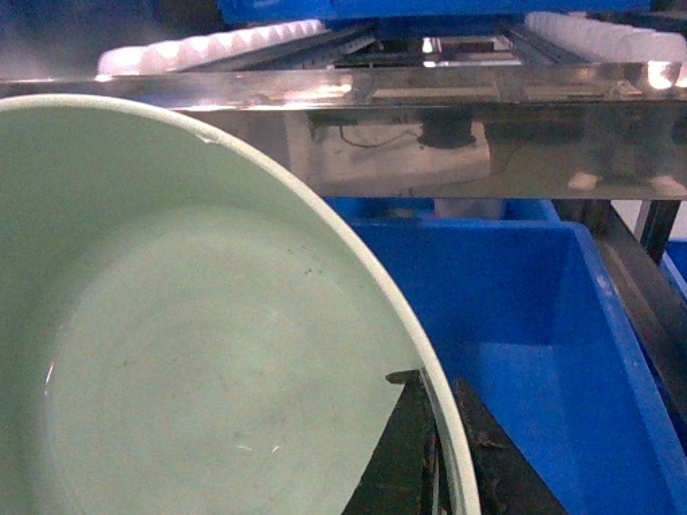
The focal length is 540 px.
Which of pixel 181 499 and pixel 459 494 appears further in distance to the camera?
pixel 181 499

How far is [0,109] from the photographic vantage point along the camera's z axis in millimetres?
80

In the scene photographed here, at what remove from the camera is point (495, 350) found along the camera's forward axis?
0.657 metres

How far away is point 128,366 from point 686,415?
63.3cm

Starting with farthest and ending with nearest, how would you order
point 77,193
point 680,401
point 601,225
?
1. point 601,225
2. point 680,401
3. point 77,193

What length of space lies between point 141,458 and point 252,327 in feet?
0.128

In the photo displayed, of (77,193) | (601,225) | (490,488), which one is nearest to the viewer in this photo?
(490,488)

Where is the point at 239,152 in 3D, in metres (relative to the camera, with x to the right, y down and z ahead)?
(-0.013, -0.014, 0.072)

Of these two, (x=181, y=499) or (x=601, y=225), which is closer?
(x=181, y=499)

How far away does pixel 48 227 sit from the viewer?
11.2 centimetres

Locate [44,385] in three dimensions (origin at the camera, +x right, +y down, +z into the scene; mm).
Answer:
(-66, 29, 125)

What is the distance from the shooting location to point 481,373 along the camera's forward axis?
24.79 inches

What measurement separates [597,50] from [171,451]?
13.99 inches

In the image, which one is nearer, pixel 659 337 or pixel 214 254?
pixel 214 254

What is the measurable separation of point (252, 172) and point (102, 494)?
0.286 ft

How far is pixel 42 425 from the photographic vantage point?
0.124m

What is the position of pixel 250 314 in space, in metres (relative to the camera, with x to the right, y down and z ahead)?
(-0.019, 0.012, 0.115)

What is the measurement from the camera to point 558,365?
614 mm

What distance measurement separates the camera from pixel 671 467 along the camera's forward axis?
0.989 feet

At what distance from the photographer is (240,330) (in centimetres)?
11.7

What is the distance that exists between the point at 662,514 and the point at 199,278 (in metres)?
0.317

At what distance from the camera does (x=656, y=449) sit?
314mm

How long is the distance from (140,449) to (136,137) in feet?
0.239
